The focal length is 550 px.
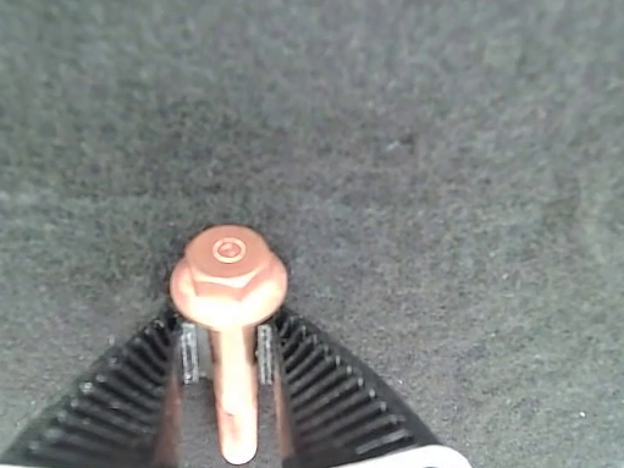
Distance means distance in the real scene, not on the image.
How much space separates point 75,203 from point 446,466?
0.091 metres

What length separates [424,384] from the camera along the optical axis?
162 mm

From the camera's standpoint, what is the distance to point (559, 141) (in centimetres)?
11.7

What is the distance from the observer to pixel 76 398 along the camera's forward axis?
0.089m

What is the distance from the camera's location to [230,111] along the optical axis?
4.38 inches

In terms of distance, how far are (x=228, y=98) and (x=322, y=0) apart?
0.026m

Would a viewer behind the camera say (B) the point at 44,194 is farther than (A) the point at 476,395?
No

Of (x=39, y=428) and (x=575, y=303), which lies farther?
(x=575, y=303)

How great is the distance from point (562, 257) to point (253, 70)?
0.275 feet

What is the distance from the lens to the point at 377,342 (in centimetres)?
15.1

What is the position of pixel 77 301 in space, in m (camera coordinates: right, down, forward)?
(-0.059, 0.017, 0.136)

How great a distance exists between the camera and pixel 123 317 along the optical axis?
141mm

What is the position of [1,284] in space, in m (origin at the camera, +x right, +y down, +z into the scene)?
(-0.075, 0.012, 0.131)

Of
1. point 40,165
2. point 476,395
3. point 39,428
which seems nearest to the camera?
point 39,428

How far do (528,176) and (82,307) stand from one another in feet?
0.360

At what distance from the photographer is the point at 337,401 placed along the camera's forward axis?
0.097m

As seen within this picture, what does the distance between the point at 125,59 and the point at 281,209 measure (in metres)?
0.045

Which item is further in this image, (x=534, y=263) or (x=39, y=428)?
(x=534, y=263)

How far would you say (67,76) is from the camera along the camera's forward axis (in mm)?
105

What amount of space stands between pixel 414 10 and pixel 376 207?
0.138 feet

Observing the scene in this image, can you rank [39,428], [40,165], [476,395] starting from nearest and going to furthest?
1. [39,428]
2. [40,165]
3. [476,395]

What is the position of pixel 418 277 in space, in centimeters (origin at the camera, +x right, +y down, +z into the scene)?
(2.6, 1.1, 13.8)

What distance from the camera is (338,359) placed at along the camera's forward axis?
10.6 cm
